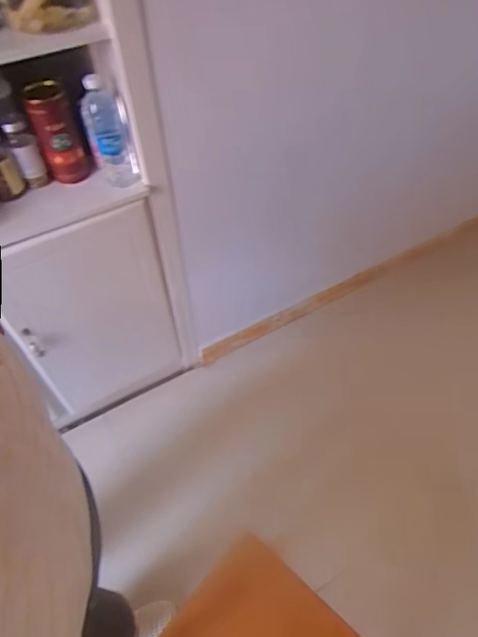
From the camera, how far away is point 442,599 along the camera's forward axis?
105.9 centimetres

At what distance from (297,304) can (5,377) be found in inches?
52.10

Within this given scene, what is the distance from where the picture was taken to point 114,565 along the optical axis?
1.177 meters

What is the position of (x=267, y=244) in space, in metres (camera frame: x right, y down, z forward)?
(0.091, -0.239, 1.397)

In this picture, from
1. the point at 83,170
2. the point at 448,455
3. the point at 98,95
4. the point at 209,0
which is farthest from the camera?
the point at 448,455

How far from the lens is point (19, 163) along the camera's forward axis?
88.9 cm

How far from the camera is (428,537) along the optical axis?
1179 millimetres

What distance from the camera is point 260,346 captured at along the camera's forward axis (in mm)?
1621

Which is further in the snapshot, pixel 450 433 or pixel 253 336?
pixel 253 336

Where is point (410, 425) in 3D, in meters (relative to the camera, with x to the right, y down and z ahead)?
(0.533, 0.335, 1.349)

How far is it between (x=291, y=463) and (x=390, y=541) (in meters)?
0.354

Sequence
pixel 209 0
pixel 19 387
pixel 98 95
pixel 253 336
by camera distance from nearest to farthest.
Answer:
pixel 19 387 → pixel 209 0 → pixel 98 95 → pixel 253 336

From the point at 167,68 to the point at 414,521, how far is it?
4.271ft

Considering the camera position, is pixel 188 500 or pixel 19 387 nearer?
pixel 19 387

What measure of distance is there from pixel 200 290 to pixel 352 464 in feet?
2.416

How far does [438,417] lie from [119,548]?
101.6cm

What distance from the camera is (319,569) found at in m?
1.170

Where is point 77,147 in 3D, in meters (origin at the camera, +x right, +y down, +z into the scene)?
(-0.329, -0.349, 0.884)

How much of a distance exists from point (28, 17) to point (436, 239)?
5.827 feet

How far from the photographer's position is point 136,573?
117.0cm

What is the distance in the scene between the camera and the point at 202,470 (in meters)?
1.412

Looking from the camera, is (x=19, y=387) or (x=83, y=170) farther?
(x=83, y=170)

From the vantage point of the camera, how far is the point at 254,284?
4.830ft
